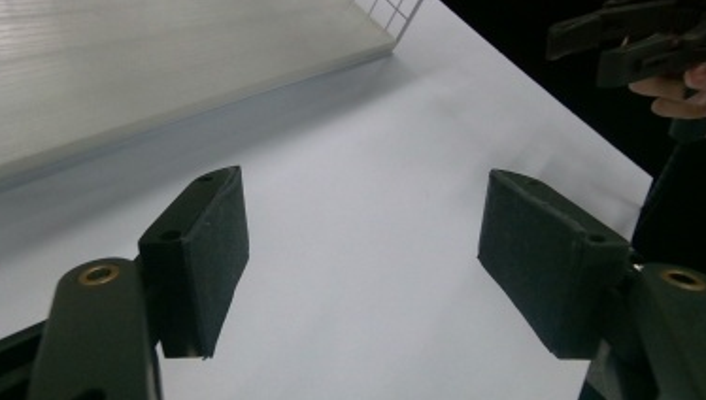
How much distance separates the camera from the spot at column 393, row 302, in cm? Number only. 25.7
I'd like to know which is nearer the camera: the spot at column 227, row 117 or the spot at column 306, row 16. spot at column 227, row 117
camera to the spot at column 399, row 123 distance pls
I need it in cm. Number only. 37.4
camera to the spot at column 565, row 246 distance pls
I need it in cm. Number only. 8.0
